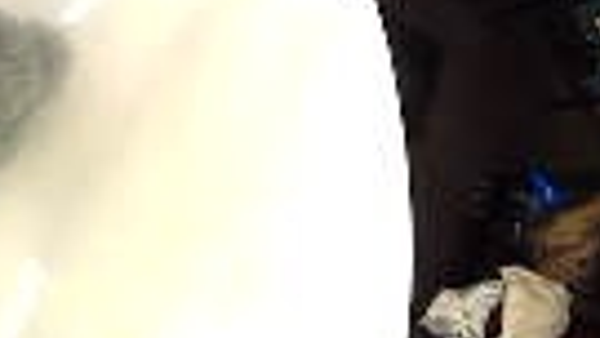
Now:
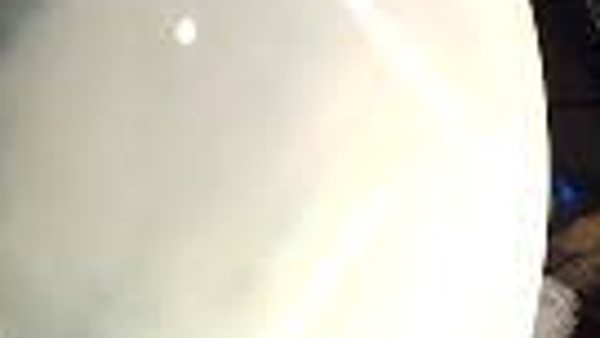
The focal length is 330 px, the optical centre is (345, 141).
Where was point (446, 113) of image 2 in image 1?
[294, 115]
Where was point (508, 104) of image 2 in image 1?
[351, 106]
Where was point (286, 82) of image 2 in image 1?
[189, 103]
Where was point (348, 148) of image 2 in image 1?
[225, 137]
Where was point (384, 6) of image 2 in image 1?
[247, 55]
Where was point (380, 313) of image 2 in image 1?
[253, 237]
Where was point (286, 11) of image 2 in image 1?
[188, 66]
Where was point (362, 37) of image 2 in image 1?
[233, 75]
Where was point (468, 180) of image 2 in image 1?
[315, 156]
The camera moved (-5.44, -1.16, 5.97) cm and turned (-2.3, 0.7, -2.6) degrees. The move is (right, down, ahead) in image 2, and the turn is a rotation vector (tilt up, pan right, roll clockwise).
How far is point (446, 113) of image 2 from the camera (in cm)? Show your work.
In image 1: (294, 115)
Lens distortion: small
Without the rotation = (294, 115) rotated by (2.3, -0.7, 2.6) degrees = (291, 99)
Shift in x = 291 - 446 = -155 px
Pixels from centre = 291 - 345 = -54 px
Depth = (focal length * move right - pixels from centre * move ahead) / shift = (330 * (-5.44) - (-54) * 5.97) / (-155) = (-1795.2 - (-322.38)) / (-155) = -1472.82 / (-155) = 9.5 cm
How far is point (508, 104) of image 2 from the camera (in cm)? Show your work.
In image 1: (351, 106)
Lens distortion: too large to triangulate
Depth ≈ 10.7 cm
